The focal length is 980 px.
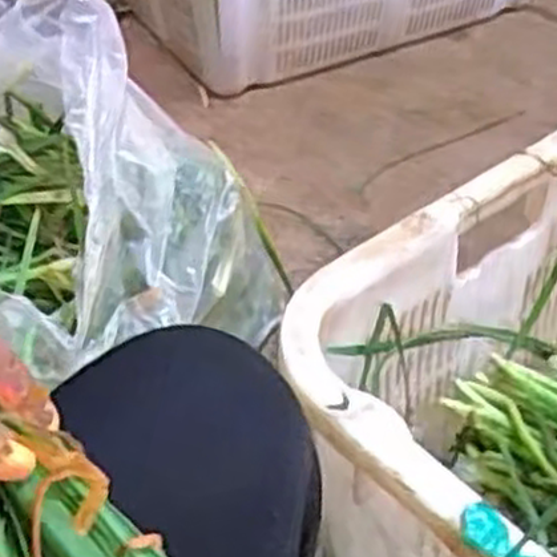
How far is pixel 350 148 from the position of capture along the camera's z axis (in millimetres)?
1439

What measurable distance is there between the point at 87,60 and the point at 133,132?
0.055 metres

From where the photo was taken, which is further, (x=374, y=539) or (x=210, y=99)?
(x=210, y=99)

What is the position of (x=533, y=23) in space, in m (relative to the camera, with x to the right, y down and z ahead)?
(0.440, -0.441, 1.698)

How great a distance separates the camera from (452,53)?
1.636 metres

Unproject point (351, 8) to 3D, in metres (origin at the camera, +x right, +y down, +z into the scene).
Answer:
(0.114, -0.422, 1.522)

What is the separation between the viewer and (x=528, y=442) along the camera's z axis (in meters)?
0.709

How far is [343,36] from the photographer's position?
5.097 ft

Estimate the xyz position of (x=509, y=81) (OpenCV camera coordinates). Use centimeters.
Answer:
(36.4, -31.1, 155.5)

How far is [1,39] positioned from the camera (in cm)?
73.4

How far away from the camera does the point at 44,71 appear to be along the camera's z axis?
0.745 m

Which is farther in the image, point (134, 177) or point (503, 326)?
point (503, 326)

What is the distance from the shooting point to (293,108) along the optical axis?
1514 mm

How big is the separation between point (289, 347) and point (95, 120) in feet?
0.606

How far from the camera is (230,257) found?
66.7 cm

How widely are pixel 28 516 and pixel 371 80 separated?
1.351 meters

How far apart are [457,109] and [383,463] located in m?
1.067

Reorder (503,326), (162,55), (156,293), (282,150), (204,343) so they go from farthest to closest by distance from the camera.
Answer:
(162,55) > (282,150) > (503,326) > (156,293) > (204,343)

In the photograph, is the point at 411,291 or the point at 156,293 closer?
the point at 156,293

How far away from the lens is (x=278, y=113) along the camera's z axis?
4.935 feet

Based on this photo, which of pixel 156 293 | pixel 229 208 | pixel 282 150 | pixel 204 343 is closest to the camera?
pixel 204 343

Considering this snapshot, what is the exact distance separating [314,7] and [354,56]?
12.6 centimetres

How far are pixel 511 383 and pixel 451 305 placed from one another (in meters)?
0.080
